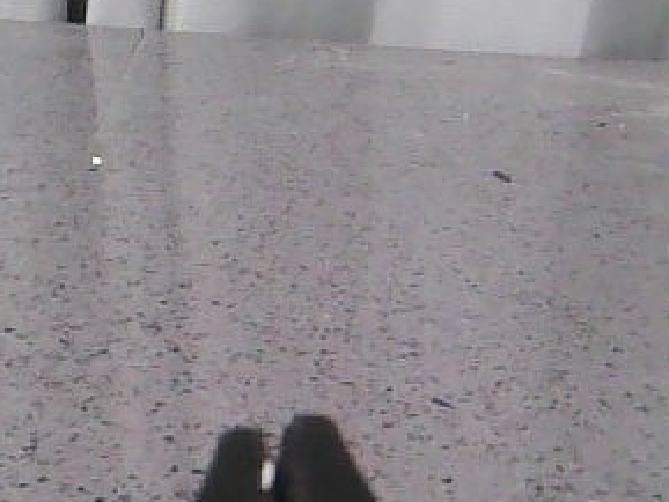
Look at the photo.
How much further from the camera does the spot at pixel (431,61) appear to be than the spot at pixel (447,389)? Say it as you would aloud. Twenty-nine centimetres
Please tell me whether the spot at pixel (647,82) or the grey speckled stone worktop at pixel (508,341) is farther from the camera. The spot at pixel (647,82)
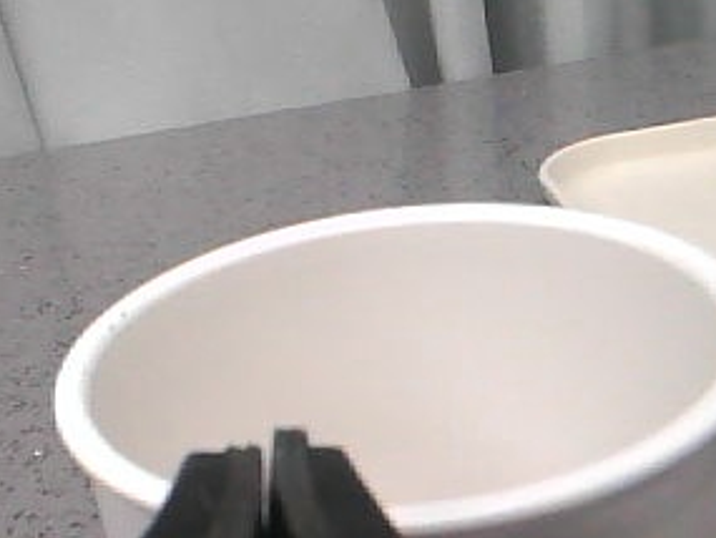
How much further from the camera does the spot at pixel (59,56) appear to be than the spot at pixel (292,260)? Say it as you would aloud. Forty centimetres
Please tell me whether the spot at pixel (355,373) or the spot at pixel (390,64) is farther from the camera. The spot at pixel (390,64)
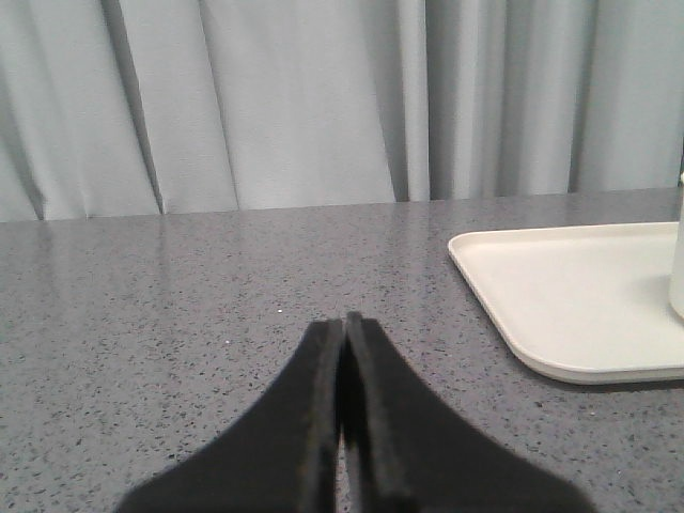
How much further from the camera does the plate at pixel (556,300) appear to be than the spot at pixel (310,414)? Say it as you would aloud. Twenty-nine centimetres
